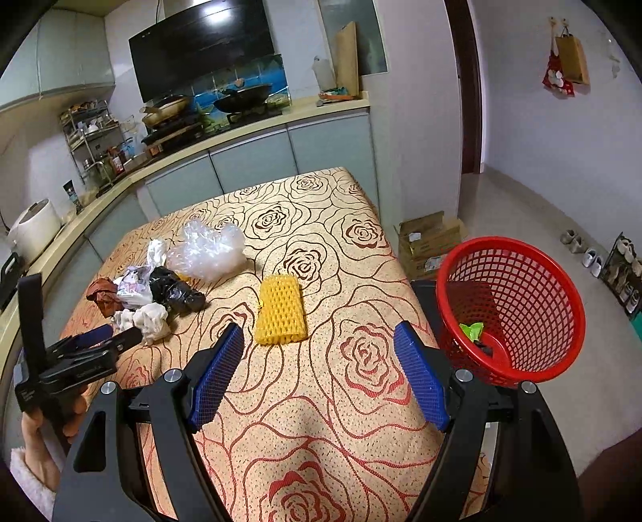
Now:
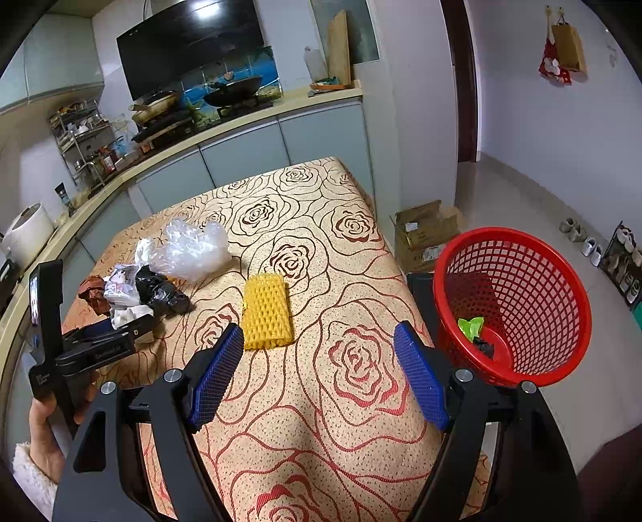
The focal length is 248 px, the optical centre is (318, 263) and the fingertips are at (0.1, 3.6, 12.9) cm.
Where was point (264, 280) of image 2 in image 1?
[279, 280]
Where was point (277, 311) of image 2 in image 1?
[292, 309]
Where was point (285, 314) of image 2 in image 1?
[300, 312]
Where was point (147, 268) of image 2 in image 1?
[160, 269]
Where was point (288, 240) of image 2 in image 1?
[301, 244]
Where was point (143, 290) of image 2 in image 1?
[157, 290]
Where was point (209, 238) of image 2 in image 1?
[226, 240]
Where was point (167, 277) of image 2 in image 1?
[180, 277]
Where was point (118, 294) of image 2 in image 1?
[131, 294]
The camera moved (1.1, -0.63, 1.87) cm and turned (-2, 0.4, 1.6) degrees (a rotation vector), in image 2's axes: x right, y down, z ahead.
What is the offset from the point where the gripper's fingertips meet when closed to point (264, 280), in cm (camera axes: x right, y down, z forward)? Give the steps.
In image 1: (279, 280)
Lens distortion: small
Without the rotation = (279, 280) rotated by (2, -0.4, -1.6) degrees = (278, 272)
Parallax in x = 278 − 264 = 14 px
Pixels from centre = 278 − 318 = -40 px
Depth = (focal length × move right − pixels from centre × move ahead) / parallax = (248 × 1.1 − (-40) × 1.87) / 14 = (272.8 − (-74.8)) / 14 = 347.6 / 14 = 24.8 cm
Right of the camera ≈ -5.6 cm
Down from the camera ≈ 1.7 cm
From the fingertips = (right, down, depth) − fingertips = (-5.6, 1.7, 24.8) − (0.1, 3.6, 12.9) = (-5.7, -1.9, 11.9) cm
Is that point where the fingertips would close? no
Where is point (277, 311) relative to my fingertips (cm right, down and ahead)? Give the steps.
In image 1: (292, 309)
Lens distortion: small
Without the rotation = (292, 309) rotated by (2, -0.4, -1.6) degrees = (292, 301)
Parallax in x = 292 − 277 = 15 px
Pixels from centre = 292 − 318 = -26 px
Depth = (focal length × move right − pixels from centre × move ahead) / parallax = (248 × 1.1 − (-26) × 1.87) / 15 = (272.8 − (-48.62)) / 15 = 321.42 / 15 = 21.4 cm
Right of the camera = (x − centre x) × depth / focal length = (277 − 318) × 21.4 / 248 = -3.5 cm
Down from the camera = (y − centre y) × depth / focal length = (311 − 263) × 21.4 / 248 = 4.1 cm
From the fingertips = (right, down, depth) − fingertips = (-3.5, 4.1, 21.4) − (0.1, 3.6, 12.9) = (-3.6, 0.5, 8.5) cm
Is that point where the fingertips would close? no
